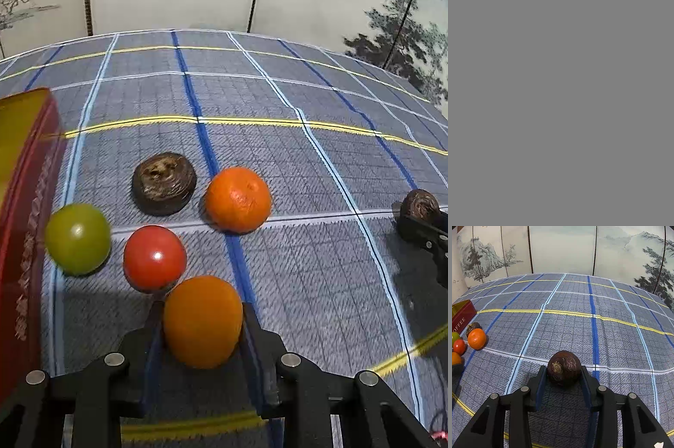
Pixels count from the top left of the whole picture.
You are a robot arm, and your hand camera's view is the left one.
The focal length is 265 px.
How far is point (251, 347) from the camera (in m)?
0.08
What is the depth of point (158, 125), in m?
0.21
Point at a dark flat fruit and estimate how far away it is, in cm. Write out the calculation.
Location: (165, 183)
Opposite edges: (130, 184), (196, 184)
Span in pixels = 196 - 130 = 66 px
Real span ≈ 3.8 cm
Distance from the camera = focal length * real span / span in pixels = 265 * 3.8 / 66 = 15.3 cm
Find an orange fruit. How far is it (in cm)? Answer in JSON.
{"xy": [203, 321], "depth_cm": 9.4}
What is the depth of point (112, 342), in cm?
11.9
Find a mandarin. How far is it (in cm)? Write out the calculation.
Location: (238, 199)
Opposite edges: (213, 177), (261, 225)
Span in pixels = sqrt((261 - 213)^2 + (225 - 177)^2) = 68 px
Real span ≈ 3.7 cm
Distance from the camera = focal length * real span / span in pixels = 265 * 3.7 / 68 = 14.4 cm
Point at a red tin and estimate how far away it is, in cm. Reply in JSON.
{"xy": [27, 259], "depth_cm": 11.6}
